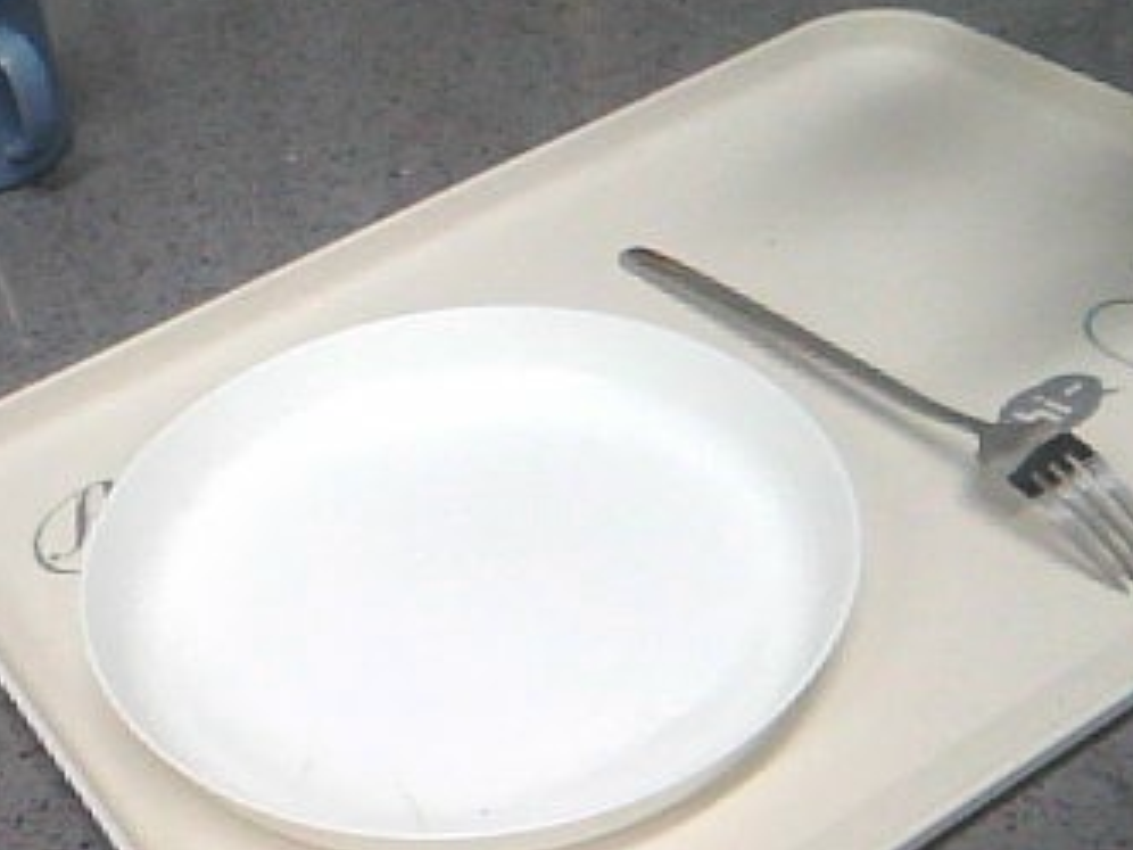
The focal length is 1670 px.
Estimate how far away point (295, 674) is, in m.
0.40
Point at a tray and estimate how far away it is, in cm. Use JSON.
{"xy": [1018, 233], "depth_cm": 47.9}
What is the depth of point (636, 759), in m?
0.36
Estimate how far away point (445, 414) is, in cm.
45.4
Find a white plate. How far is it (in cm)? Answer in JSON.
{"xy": [465, 582], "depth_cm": 40.9}
